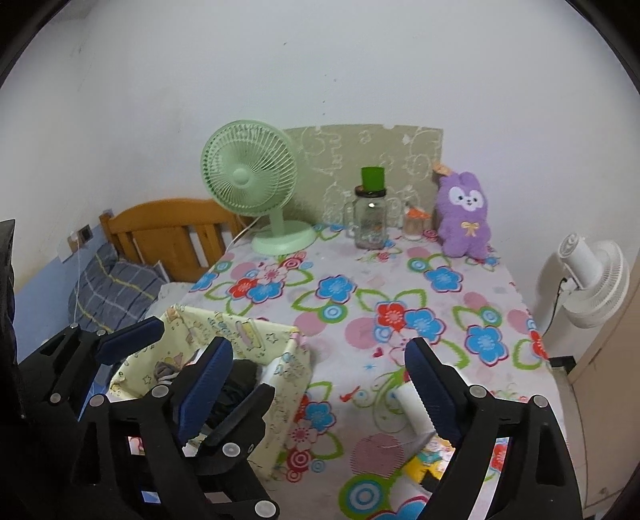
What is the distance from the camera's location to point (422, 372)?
9.4 centimetres

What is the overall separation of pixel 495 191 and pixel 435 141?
0.22 m

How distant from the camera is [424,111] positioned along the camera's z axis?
18.22 inches

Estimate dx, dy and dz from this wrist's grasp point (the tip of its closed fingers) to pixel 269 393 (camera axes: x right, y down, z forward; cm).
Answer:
(-2.6, 2.3, -1.7)

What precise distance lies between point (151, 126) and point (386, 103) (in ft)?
2.60

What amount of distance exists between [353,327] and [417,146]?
18.52 inches

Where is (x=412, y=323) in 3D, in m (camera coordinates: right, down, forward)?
(0.150, 0.079, 0.366)

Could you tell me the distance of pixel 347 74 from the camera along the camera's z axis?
454mm

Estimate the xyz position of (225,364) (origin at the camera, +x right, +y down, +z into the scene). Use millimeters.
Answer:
(-43, 42, 104)

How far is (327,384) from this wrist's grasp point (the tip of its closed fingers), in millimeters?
200

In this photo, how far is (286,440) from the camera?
0.24 meters

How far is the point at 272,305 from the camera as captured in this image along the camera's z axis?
1.437 ft

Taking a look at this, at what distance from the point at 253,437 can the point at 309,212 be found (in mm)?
666

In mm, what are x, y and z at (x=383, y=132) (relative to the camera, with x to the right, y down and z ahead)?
(164, -352, 525)

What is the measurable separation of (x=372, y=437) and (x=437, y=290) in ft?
0.97

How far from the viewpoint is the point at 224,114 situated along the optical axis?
0.57 meters

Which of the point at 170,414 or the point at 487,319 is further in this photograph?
the point at 487,319

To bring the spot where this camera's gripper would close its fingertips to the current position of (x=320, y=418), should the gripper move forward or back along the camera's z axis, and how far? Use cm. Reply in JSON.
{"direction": "forward", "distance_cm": 12.9}

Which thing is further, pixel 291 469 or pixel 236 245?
pixel 236 245

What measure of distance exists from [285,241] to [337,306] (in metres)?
0.25

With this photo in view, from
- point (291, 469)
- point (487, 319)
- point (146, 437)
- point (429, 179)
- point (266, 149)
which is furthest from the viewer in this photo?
point (429, 179)

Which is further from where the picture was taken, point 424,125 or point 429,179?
point 429,179

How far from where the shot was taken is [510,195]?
1.653ft

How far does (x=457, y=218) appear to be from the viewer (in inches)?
19.03

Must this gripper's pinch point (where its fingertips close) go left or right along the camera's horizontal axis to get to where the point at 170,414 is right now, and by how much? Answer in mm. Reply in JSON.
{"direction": "left", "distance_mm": 53}

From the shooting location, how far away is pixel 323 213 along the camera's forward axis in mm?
697

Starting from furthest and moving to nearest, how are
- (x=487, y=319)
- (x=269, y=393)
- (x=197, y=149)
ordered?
(x=197, y=149)
(x=487, y=319)
(x=269, y=393)
